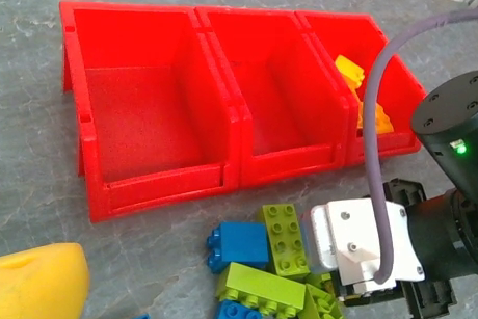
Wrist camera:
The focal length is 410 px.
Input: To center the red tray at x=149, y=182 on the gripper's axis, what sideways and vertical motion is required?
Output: left: 10.3 centimetres and down: 11.2 centimetres
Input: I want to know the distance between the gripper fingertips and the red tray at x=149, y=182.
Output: 24.0 centimetres
